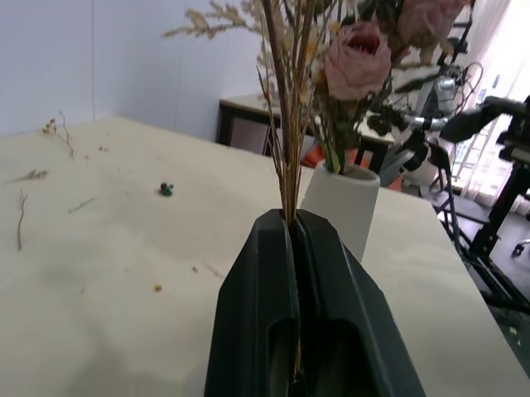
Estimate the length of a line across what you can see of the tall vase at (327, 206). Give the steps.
Real size ≈ 6.2 cm
Edge pixels: (303, 200), (372, 217)
Size in the image = √((372 − 303)² + (217 − 200)²) = 71 px
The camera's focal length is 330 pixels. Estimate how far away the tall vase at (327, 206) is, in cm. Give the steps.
Distance from the camera = focal length × real size ÷ size in the image = 330 × 6.2 ÷ 71 = 28.8 cm
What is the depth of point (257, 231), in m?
0.077
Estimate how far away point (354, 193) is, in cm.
27.2
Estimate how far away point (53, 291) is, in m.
0.287
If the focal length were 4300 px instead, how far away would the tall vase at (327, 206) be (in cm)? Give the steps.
Distance from the camera = focal length × real size ÷ size in the image = 4300 × 6.2 ÷ 71 = 375.5 cm
